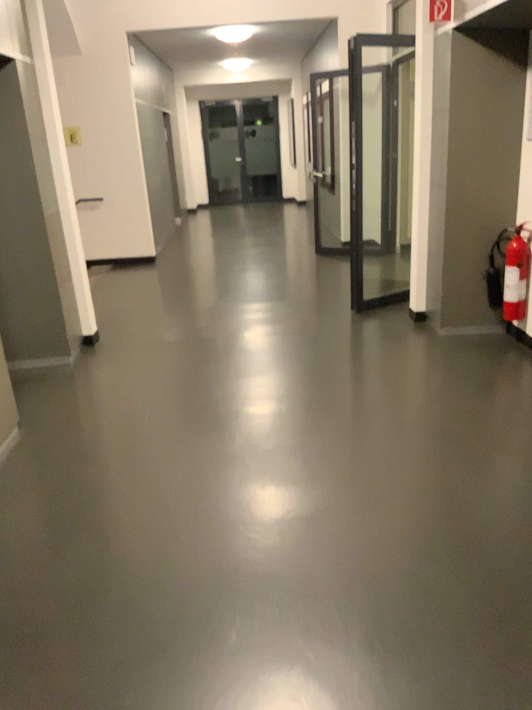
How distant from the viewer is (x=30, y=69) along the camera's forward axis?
4012mm

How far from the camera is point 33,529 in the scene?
8.20ft

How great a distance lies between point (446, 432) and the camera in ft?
9.96

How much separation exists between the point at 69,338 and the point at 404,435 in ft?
8.61

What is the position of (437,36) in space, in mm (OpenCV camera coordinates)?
(1118, -2010, 3840)

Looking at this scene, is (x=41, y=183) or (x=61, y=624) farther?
(x=41, y=183)

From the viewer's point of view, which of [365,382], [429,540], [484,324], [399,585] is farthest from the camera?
[484,324]

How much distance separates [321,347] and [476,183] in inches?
61.8

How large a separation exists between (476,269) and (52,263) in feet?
10.1

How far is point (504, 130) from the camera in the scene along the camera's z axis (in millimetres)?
4000

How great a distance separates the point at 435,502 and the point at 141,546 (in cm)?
122

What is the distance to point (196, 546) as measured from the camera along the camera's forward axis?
233 cm

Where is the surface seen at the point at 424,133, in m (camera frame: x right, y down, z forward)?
(1.13, -1.52, 4.22)

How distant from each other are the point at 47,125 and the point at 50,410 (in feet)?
6.71

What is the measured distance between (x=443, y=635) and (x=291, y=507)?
2.74ft

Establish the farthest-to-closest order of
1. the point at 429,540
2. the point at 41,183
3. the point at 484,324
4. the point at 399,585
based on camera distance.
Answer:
the point at 484,324
the point at 41,183
the point at 429,540
the point at 399,585

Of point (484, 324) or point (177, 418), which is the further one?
point (484, 324)

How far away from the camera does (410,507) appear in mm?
2467

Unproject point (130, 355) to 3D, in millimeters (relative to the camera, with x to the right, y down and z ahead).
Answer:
(-1006, 58, 4441)

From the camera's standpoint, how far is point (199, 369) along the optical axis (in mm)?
4098

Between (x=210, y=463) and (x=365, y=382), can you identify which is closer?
(x=210, y=463)

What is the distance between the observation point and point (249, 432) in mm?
3182

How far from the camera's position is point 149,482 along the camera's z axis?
9.12 feet
